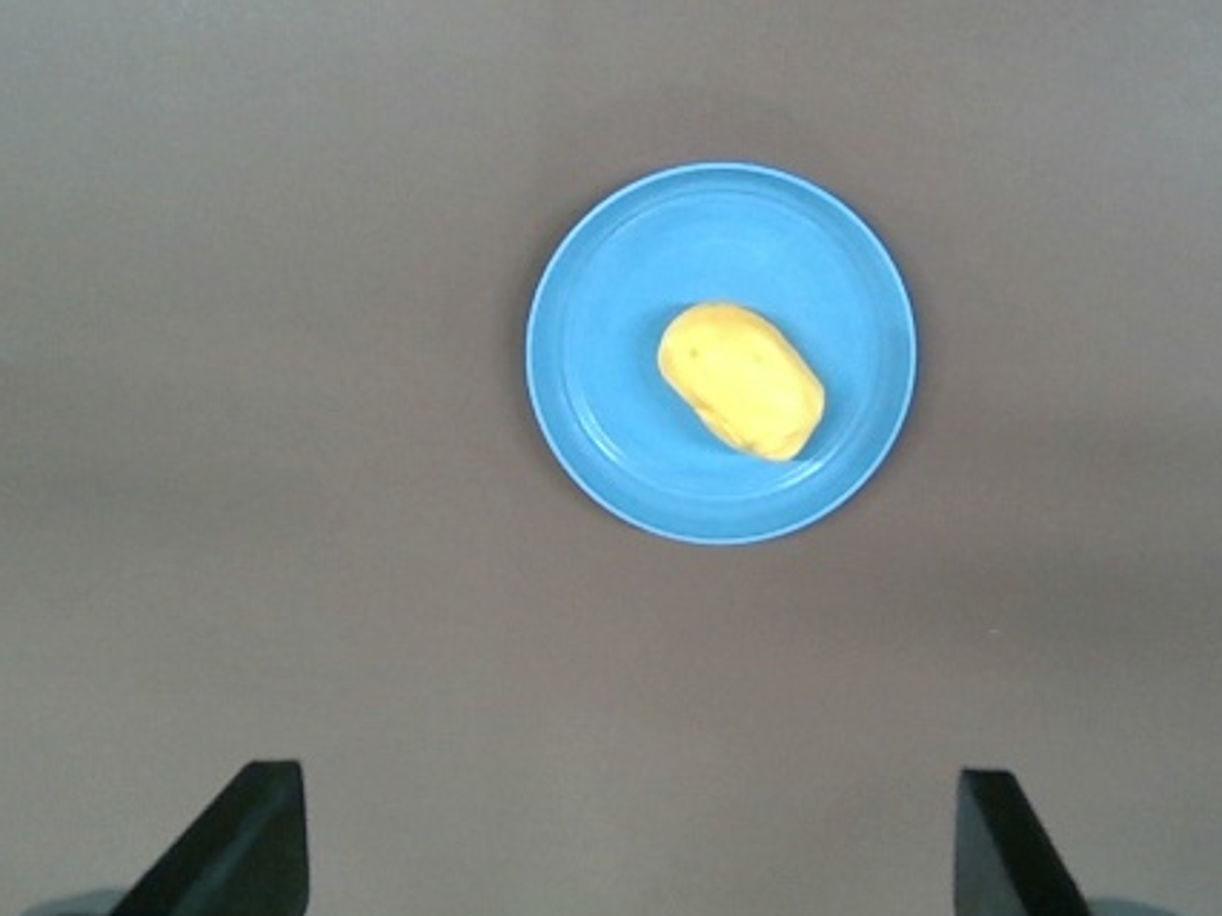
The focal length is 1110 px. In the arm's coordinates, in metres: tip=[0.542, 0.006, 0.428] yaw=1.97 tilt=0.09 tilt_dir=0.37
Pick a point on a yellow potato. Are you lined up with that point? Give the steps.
Yellow potato: at (728, 359)
Spot straight below the gripper: (685, 349)
Offset right in the picture ≈ 0.021 m
Offset up in the picture ≈ -0.004 m
Picture right, in the arm's axes = (cos(yaw), sin(yaw)) = (cos(1.97), sin(1.97)) = (-0.389, 0.921)
Picture up, in the arm's axes = (-sin(yaw), cos(yaw)) = (-0.921, -0.389)
Move = offset right · picture right + offset up · picture up = 0.021 · (-0.389, 0.921) + (-0.004) · (-0.921, -0.389) = (-0.004, 0.021) m
New position = tip + move = (0.542, 0.006) + (-0.004, 0.021) = (0.538, 0.027) m
Length of the move = √((-0.004)² + 0.021²) = 0.021 m
Lined up (within 0.02 m)? 0.021 ≥ 0.02, so no
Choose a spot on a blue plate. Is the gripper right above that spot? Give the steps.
Blue plate: at (711, 230)
Spot straight below the gripper: (685, 349)
Offset right in the picture ≈ 0.013 m
Offset up in the picture ≈ 0.055 m
Picture right, in the arm's axes = (cos(yaw), sin(yaw)) = (cos(1.97), sin(1.97)) = (-0.389, 0.921)
Picture up, in the arm's axes = (-sin(yaw), cos(yaw)) = (-0.921, -0.389)
Move = offset right · picture right + offset up · picture up = 0.013 · (-0.389, 0.921) + 0.055 · (-0.921, -0.389) = (-0.056, -0.009) m
New position = tip + move = (0.542, 0.006) + (-0.056, -0.009) = (0.486, -0.003) m
Length of the move = √((-0.056)² + (-0.009)²) = 0.057 m
Lined up (within 0.02 m)? 0.057 ≥ 0.02, so no
